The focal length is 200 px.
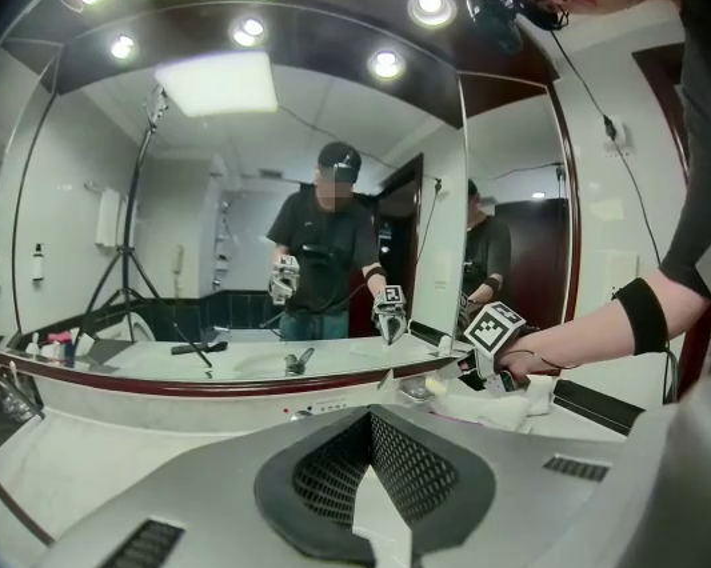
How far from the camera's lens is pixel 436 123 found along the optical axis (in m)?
0.998

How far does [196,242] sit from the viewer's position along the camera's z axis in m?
1.451

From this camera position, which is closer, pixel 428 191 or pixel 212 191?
pixel 428 191

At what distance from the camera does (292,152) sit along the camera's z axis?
1567 mm

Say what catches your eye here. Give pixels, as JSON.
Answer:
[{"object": "soap", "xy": [439, 384]}]

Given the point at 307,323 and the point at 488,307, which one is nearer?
the point at 488,307

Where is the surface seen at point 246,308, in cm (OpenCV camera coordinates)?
(-132.4, 28.0, 226.6)

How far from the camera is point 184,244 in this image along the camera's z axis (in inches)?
55.30

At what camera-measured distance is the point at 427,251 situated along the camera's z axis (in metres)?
1.104

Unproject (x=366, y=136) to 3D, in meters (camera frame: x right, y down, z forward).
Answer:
(0.066, -1.072, 1.297)

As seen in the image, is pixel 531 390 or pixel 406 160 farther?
pixel 406 160

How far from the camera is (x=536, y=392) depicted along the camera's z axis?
410 mm

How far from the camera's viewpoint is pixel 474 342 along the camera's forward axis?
306mm

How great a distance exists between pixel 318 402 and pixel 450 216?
0.995 metres

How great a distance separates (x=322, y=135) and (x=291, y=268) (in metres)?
1.188

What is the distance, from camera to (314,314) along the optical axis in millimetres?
1019

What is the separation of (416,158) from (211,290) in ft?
6.995

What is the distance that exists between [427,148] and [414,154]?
0.142 metres
